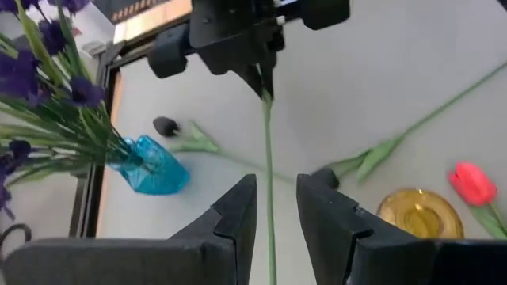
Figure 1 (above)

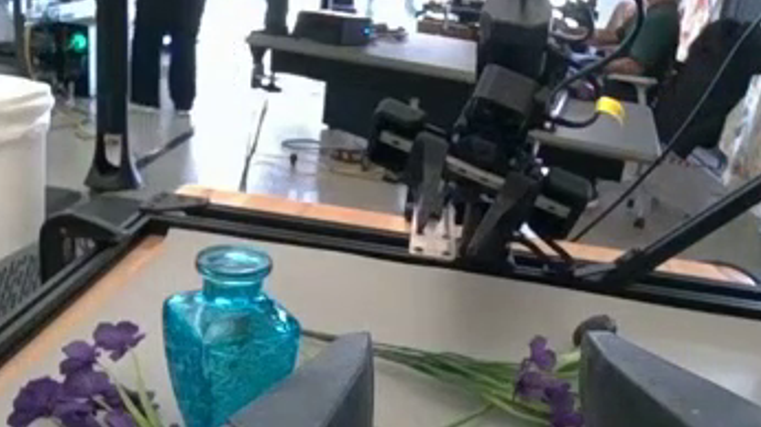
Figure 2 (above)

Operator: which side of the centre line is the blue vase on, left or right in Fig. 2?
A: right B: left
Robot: B
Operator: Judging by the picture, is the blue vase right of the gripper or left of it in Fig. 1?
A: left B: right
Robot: A
